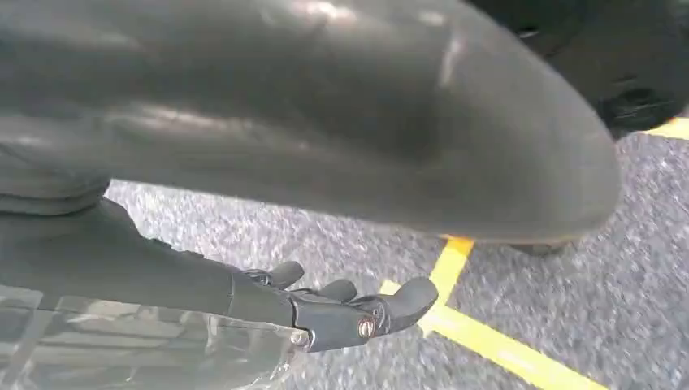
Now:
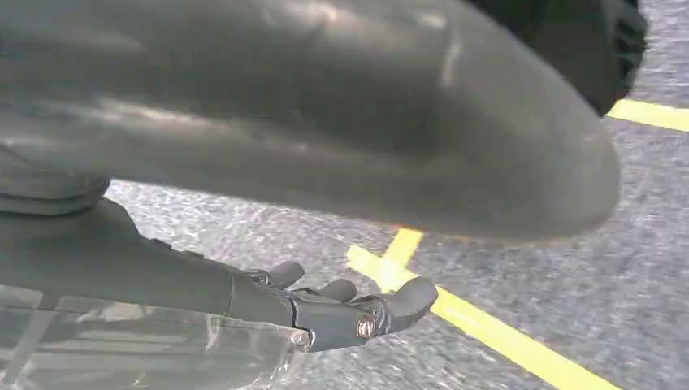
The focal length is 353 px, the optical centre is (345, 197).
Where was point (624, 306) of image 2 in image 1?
[644, 326]
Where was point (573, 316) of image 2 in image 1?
[590, 335]
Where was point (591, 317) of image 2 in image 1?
[609, 336]
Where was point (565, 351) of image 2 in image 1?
[582, 372]
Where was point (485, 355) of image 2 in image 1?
[497, 374]
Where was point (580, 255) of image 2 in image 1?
[596, 271]
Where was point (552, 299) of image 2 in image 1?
[567, 316]
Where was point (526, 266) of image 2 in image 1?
[539, 282]
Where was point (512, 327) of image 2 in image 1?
[525, 345]
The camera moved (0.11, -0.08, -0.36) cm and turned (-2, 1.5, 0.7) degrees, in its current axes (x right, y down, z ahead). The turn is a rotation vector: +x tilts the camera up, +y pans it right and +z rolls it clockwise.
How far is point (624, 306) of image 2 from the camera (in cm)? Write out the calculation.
In image 1: (644, 326)
Lens distortion: small
Corrected for the turn = (644, 326) rotated by (2, -1.5, -0.7) degrees = (627, 306)
Shift in x = 627 − 624 = 3 px, too small to triangulate
Estimated depth ≈ 46.1 cm
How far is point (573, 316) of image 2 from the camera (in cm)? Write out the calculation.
In image 1: (590, 335)
Lens distortion: small
Corrected for the turn = (590, 335) rotated by (2, -1.5, -0.7) degrees = (575, 316)
Shift in x = 575 − 573 = 2 px, too small to triangulate
Estimated depth ≈ 48.2 cm
